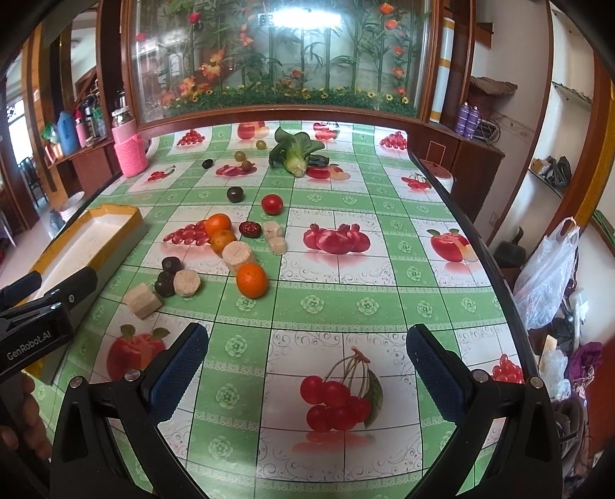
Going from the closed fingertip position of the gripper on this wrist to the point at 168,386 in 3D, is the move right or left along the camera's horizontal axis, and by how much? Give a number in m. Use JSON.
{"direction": "left", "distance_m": 0.050}

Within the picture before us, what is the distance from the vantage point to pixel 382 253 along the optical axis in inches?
11.54

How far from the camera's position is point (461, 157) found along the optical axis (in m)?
1.09

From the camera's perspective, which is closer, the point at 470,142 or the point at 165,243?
the point at 165,243

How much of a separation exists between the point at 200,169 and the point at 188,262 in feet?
0.95

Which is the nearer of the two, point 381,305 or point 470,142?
point 381,305

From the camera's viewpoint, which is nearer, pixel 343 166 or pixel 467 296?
pixel 467 296

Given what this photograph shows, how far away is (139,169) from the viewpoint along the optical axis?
18.27 inches

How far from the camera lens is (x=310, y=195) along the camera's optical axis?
38.3 cm

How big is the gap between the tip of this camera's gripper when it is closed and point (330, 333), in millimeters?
94

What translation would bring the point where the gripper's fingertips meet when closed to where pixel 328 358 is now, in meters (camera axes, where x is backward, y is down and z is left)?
(-0.065, 0.054, -0.019)

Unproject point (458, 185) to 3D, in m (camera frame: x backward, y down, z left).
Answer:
(-1.217, -0.445, -0.962)

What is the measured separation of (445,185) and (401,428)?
121.0cm

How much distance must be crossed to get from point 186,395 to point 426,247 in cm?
33.9

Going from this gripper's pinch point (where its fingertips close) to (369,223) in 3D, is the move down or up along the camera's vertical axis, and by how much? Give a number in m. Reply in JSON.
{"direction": "up", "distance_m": 0.085}

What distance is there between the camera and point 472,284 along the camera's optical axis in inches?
10.15

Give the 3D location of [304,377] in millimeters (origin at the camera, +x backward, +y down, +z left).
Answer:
(-181, 103, 1)

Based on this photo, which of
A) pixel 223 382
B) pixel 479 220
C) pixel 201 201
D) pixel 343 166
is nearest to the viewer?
pixel 223 382

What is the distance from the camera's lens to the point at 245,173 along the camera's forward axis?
439 mm

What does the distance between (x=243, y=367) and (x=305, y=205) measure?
254mm

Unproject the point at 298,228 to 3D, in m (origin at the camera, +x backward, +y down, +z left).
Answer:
(-0.322, -0.038, 0.010)

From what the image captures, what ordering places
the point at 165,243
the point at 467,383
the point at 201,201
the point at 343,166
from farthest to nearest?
the point at 343,166
the point at 201,201
the point at 165,243
the point at 467,383

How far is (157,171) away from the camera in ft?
1.54

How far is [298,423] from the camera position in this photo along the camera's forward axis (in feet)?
0.51

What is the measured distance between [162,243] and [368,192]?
1.149 feet

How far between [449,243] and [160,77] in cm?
164.0

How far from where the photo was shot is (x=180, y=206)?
0.36 m
